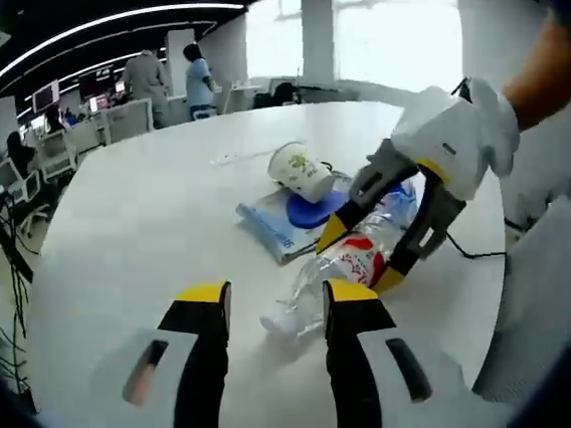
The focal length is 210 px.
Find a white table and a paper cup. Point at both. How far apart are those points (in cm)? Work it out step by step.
White table: pixel (149, 217), depth ≈ 30.8 cm
Paper cup: pixel (300, 172), depth ≈ 28.9 cm
Difference across the image ≈ 24.9 cm
Depth difference = 30.8 - 28.9 = 1.9 cm
Straight-line distance = sqrt(difference across the image^2 + depth difference^2) = sqrt(24.9^2 + 1.9^2) = 25.0 cm
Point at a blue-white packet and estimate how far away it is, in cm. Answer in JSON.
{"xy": [274, 229], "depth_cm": 27.3}
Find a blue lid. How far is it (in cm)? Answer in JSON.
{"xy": [315, 212], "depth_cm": 29.6}
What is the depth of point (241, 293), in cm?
19.9
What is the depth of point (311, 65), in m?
2.844
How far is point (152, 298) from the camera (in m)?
0.184
